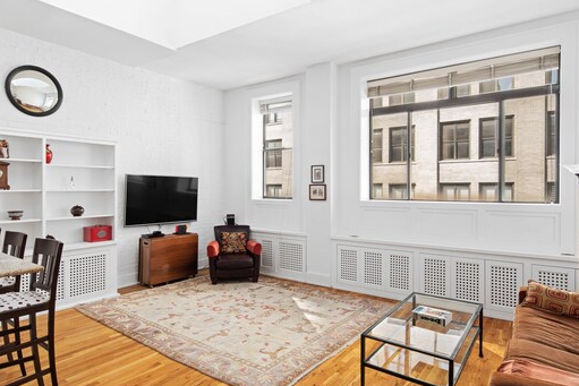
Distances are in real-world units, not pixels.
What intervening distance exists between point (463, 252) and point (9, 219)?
16.3 feet

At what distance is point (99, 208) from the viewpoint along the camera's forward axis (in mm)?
4855

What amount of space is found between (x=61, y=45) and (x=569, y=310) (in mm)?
5659

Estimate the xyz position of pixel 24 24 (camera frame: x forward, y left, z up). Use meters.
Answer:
(3.78, 2.76, 1.76)

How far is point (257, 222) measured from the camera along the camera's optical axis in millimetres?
6195

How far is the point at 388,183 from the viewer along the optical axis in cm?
511

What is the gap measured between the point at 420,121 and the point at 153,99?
3.81 m

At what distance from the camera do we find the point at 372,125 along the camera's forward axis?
5192mm

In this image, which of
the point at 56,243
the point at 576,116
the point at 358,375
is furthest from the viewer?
the point at 576,116

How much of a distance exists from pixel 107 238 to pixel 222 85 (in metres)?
3.05

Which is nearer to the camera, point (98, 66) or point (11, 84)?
point (11, 84)

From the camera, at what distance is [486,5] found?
352 cm

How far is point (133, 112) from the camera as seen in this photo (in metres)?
5.20

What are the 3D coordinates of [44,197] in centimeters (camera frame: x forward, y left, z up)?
(407, 269, -5)

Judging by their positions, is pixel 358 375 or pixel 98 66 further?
pixel 98 66

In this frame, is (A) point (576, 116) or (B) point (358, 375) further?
(A) point (576, 116)

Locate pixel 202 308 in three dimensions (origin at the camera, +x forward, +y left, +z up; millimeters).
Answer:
(4221, 978, -1289)

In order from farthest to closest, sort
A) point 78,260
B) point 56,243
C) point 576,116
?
point 78,260 → point 576,116 → point 56,243

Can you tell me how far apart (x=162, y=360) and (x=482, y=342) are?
260 cm

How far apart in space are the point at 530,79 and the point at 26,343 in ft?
16.8

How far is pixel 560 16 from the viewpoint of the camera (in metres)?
3.73

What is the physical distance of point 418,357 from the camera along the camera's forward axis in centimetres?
270

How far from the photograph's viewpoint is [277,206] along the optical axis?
5943mm
